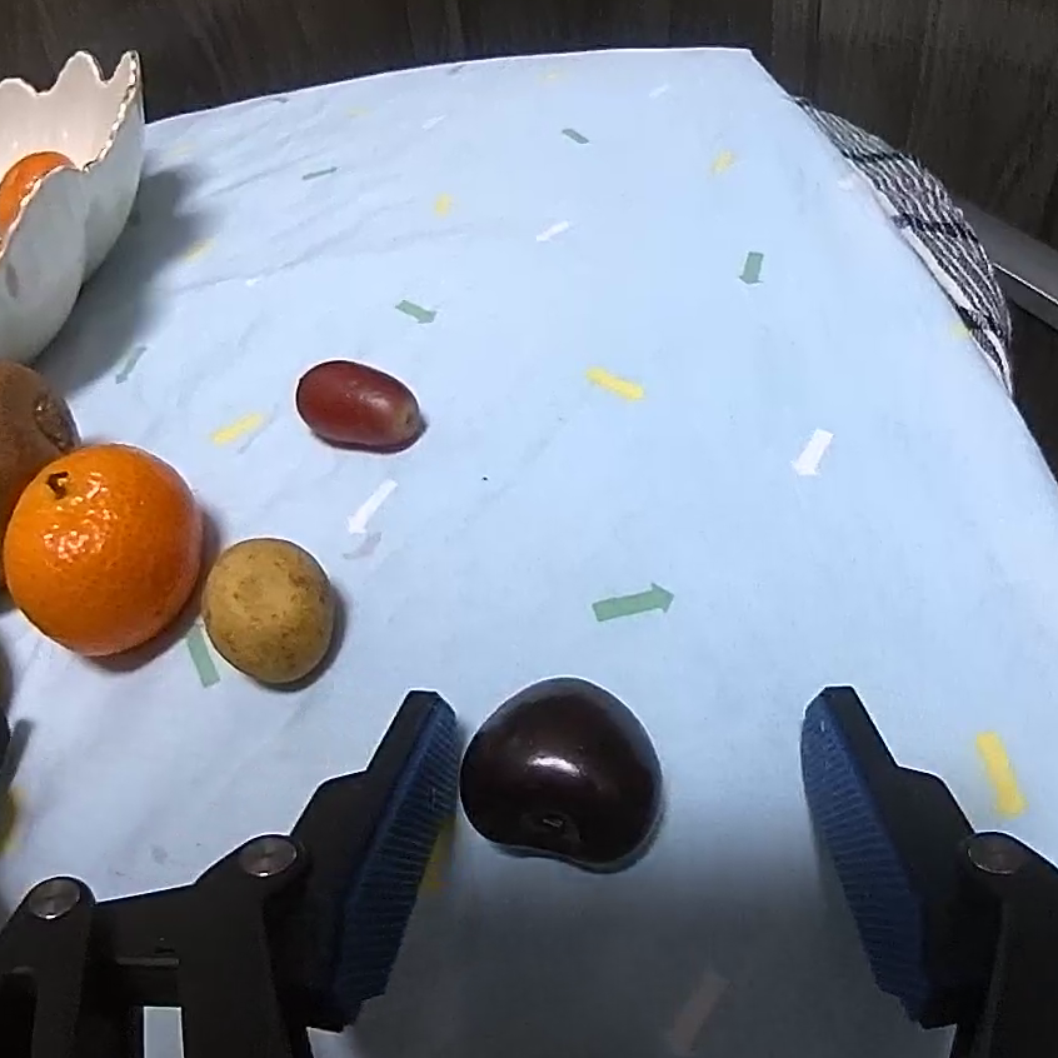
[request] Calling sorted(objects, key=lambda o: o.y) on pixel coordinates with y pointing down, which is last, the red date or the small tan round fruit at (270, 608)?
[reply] the small tan round fruit
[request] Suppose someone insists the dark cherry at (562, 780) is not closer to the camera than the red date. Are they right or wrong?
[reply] wrong
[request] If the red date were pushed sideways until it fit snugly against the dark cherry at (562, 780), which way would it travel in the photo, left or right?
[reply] right
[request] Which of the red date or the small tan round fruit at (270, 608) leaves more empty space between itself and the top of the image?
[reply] the small tan round fruit
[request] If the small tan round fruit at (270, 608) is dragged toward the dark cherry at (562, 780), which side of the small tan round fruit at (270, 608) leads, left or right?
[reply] right
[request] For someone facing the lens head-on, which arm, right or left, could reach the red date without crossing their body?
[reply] right
